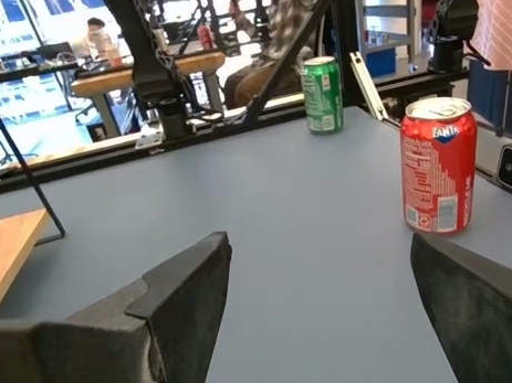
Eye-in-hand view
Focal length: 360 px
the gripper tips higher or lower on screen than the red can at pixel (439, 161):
lower
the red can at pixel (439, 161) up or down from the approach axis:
down
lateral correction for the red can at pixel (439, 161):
right
